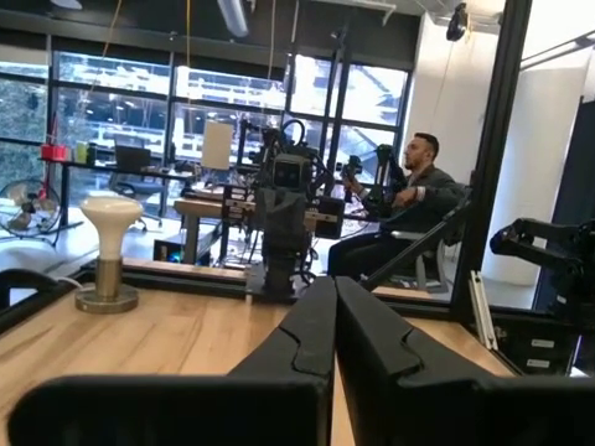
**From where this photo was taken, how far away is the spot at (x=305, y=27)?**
4.412 m

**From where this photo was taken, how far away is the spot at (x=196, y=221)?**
2.090 m

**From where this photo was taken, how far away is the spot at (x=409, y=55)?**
4.493 m

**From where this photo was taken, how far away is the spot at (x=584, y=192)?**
2.591 m

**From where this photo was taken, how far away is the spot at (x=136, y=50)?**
4.376 m

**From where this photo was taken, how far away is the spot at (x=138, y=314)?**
0.655 m

